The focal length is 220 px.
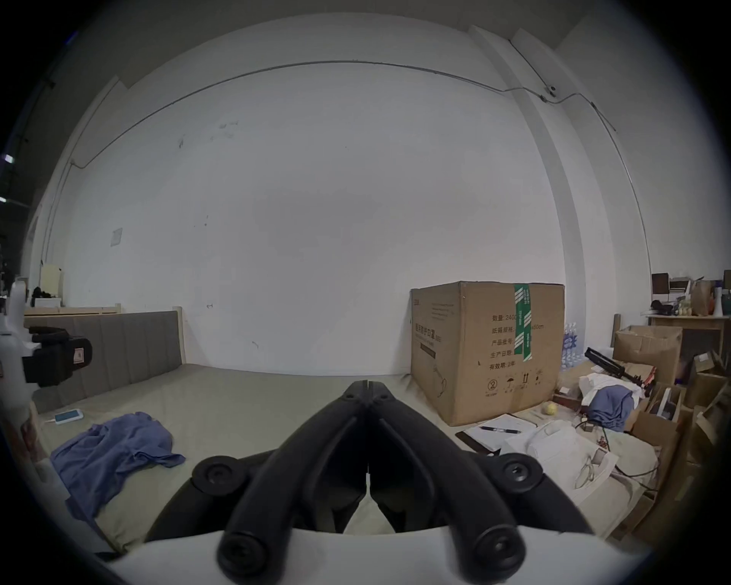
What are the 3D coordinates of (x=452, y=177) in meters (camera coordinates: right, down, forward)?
(0.612, -0.812, 1.305)

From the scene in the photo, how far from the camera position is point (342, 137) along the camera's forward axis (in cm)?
126.3

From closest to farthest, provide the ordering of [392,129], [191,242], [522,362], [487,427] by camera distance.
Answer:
[487,427]
[522,362]
[191,242]
[392,129]

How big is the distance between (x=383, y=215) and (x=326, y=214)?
347mm

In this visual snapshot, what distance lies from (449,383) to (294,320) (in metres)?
0.886

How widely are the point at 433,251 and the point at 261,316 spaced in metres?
1.102

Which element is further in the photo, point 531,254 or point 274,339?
point 531,254

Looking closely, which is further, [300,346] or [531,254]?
[531,254]

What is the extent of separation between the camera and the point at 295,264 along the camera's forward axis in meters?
1.207

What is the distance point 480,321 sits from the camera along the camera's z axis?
0.627 meters

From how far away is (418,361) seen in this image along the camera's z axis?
107.8 centimetres

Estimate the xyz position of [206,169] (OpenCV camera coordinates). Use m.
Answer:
(-1.217, -0.944, 1.186)

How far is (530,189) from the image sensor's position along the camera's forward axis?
1.373 metres

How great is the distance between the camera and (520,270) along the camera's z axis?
1.318 m

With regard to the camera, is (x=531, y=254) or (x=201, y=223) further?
(x=531, y=254)

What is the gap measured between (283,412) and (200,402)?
1.226 ft

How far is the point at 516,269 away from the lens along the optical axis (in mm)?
1315

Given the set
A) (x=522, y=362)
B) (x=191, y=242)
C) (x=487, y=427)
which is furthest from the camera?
(x=191, y=242)

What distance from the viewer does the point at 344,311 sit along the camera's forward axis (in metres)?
1.215

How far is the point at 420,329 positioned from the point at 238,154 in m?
1.715

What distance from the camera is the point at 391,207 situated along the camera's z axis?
4.142 feet

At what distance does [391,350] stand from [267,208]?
3.792 ft

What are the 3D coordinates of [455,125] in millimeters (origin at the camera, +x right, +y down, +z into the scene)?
(752, -1387, 1334)
